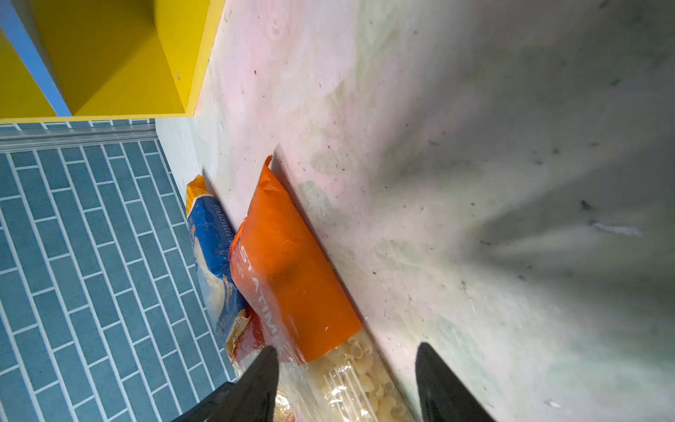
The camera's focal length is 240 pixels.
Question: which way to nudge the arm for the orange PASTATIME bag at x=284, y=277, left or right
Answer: left

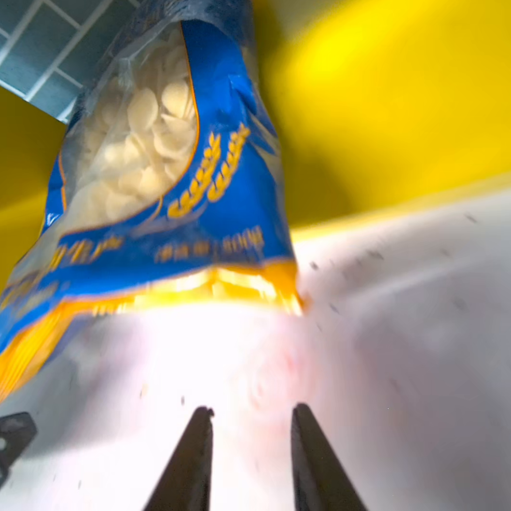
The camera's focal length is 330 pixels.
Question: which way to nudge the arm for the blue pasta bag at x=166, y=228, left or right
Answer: left

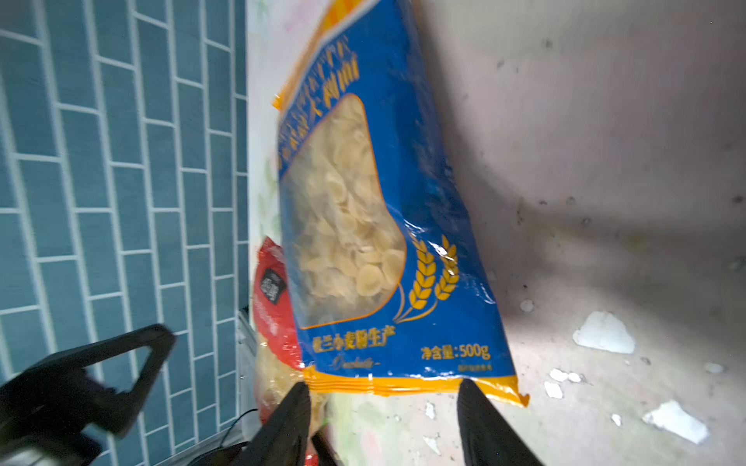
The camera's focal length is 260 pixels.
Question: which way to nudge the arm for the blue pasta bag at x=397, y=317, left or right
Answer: right

